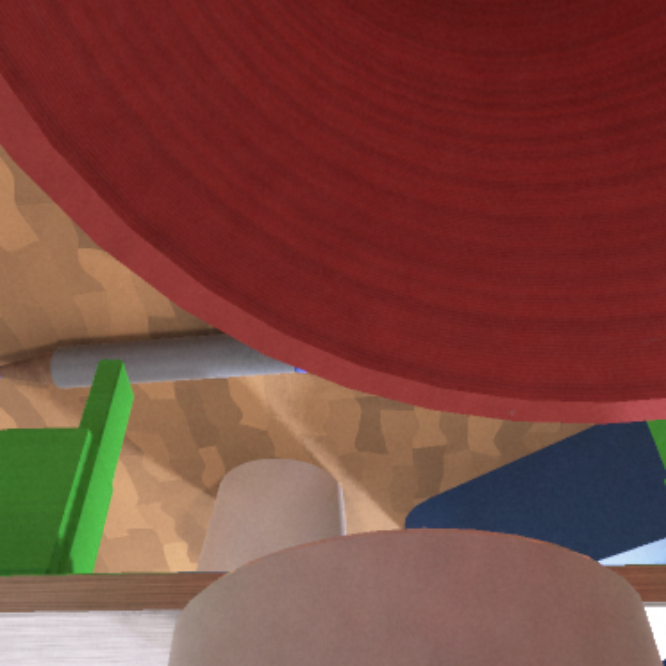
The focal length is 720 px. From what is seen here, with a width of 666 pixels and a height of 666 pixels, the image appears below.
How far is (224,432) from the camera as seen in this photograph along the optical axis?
0.257 meters

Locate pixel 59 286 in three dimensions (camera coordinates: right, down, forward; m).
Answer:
(-0.079, -0.013, 0.208)

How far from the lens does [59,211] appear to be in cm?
18.8

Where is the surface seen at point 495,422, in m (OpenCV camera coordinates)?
(0.056, 0.031, 0.249)

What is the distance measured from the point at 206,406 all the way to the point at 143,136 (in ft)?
0.657

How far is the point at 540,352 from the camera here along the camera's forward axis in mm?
64

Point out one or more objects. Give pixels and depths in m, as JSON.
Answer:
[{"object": "marker", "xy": [145, 361], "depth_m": 0.214}]

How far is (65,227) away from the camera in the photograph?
19.2 cm

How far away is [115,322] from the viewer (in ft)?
0.714

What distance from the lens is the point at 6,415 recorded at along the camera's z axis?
0.253 metres

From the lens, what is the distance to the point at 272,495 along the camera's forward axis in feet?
0.839

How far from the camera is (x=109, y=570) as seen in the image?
1.108 feet
